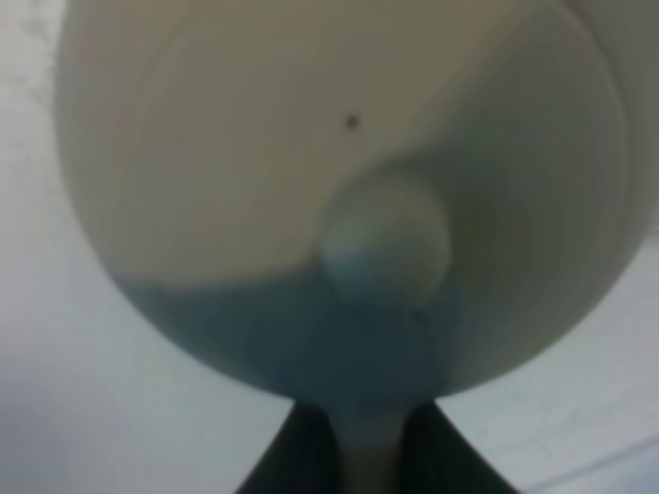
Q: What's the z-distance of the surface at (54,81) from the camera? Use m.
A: 0.128
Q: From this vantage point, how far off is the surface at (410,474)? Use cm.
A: 9.0
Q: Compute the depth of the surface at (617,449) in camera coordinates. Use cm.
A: 19.4
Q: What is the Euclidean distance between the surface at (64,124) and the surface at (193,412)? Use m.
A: 0.091
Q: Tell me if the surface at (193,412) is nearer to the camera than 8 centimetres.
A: nope
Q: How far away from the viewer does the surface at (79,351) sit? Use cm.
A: 17.0
